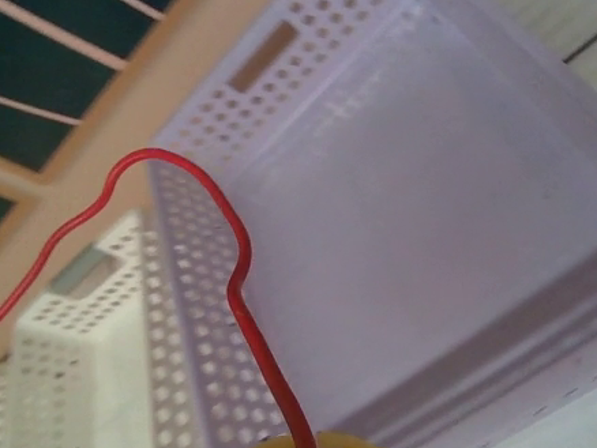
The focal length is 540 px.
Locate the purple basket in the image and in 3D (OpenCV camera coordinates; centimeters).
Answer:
(450,207), at (9.4, -1.0, 33.3)

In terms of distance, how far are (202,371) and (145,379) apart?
0.606 ft

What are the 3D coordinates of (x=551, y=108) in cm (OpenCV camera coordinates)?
(13.9, -6.3, 30.1)

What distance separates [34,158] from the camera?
20.32 inches

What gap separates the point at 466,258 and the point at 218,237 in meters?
0.205

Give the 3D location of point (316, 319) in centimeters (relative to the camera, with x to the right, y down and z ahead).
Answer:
(1.3, 6.6, 36.9)

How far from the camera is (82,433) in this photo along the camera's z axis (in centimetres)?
49.6

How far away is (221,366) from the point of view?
33.4 centimetres

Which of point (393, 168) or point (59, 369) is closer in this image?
point (393, 168)

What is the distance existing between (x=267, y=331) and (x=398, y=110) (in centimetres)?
18.6

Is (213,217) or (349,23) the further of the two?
(213,217)

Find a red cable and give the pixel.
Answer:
[233, 289]

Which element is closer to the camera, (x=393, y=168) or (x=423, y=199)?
(x=423, y=199)

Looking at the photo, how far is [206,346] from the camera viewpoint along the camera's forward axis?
0.338m

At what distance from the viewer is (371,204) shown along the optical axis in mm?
376

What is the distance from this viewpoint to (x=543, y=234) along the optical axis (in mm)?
288

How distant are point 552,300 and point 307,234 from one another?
0.606ft

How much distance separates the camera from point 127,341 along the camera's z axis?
0.517 meters

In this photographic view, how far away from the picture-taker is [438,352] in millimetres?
302
